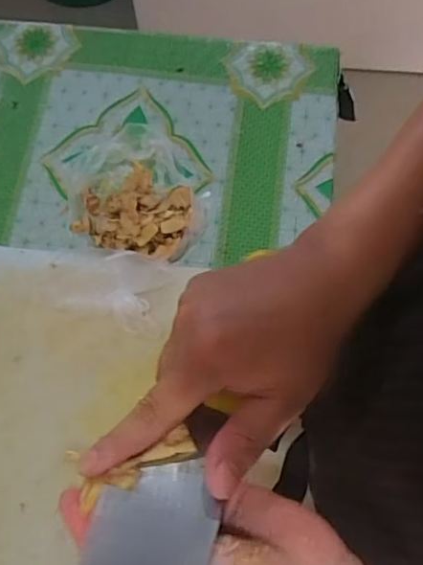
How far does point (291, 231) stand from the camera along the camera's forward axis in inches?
23.34

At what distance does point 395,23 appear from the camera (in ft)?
5.32

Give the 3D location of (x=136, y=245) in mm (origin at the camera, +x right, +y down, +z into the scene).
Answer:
(-78, -38, 560)

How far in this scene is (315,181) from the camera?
0.61m

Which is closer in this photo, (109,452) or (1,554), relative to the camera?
(109,452)

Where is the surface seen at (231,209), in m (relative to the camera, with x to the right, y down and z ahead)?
(0.022, -0.081, 0.603)

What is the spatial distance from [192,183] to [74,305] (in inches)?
7.72

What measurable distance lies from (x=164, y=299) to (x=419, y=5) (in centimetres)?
152.0

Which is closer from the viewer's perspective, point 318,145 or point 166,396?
point 166,396

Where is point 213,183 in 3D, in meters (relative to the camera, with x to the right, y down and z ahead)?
(0.003, -0.112, 0.616)

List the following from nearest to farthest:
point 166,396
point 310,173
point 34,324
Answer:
point 166,396 < point 34,324 < point 310,173

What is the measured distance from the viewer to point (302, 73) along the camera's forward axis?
2.180 ft

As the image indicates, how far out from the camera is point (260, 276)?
29.0 centimetres

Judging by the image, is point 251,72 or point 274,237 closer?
point 274,237

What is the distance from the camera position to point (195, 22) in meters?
1.79

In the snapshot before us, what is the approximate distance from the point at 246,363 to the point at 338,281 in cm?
6.3

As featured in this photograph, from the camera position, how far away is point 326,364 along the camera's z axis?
0.27 m

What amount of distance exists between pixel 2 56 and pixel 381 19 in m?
1.32

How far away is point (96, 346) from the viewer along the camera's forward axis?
53.9 centimetres

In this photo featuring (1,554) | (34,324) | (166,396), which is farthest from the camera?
(34,324)

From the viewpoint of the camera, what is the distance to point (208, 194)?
0.60 m

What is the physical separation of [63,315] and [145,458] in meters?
0.31

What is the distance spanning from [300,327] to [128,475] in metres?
0.11
